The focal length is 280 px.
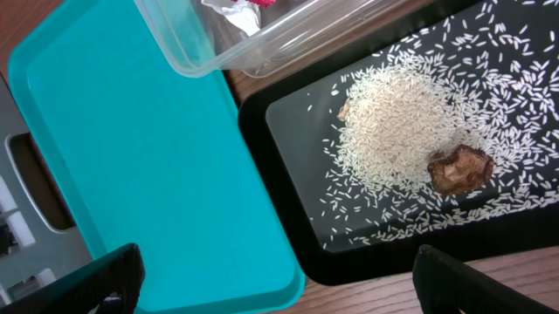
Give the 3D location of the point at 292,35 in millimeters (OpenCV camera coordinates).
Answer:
(13, -105, 246)

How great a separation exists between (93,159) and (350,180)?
0.34 metres

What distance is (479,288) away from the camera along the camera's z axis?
2.55 inches

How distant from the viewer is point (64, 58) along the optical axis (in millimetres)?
359

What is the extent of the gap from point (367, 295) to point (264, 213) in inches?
5.33

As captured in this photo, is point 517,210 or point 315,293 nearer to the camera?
point 517,210

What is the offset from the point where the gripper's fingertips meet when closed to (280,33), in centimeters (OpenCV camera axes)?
(0.3, -11.1, 8.1)

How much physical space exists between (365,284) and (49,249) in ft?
1.36

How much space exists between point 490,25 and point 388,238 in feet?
0.64

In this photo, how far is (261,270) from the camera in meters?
0.33

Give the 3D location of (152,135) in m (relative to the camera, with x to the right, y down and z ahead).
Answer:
(-0.149, -0.024, 0.338)

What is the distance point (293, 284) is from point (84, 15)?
1.302ft

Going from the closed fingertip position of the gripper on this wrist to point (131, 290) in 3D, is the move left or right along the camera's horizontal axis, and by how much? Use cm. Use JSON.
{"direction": "left", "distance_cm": 4.6}

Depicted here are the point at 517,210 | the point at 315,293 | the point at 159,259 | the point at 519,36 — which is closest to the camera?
the point at 519,36

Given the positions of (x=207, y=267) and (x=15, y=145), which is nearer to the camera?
(x=207, y=267)

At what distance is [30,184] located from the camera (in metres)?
0.40

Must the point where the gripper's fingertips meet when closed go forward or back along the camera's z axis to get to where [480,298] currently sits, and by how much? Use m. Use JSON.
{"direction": "back", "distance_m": 0.030}

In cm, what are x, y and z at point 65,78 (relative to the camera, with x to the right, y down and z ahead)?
(-27.6, -10.0, 36.6)

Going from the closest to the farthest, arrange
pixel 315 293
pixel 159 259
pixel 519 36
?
pixel 519 36
pixel 315 293
pixel 159 259

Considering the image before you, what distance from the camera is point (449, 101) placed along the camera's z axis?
0.747 feet

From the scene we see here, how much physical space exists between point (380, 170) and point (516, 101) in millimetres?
113

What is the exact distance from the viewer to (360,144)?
0.848 feet

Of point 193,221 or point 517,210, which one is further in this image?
point 193,221

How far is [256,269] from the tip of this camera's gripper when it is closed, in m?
0.26

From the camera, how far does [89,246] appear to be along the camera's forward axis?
401 mm

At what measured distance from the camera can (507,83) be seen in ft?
0.70

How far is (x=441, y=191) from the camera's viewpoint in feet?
0.74
